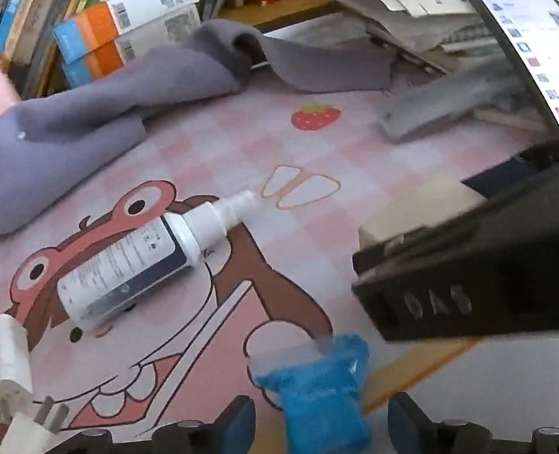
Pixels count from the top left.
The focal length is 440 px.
> Using depth, how far is the blue packet at [324, 410] from the block at [423, 212]? Tell me briefly.
Somewhere around 8.8 cm.
> Is the blue packet at [324, 410] at a shallower depth than the block at [423, 212]?
Yes
> Range to pixel [210, 81]? Tell me briefly.
About 36.2 cm.
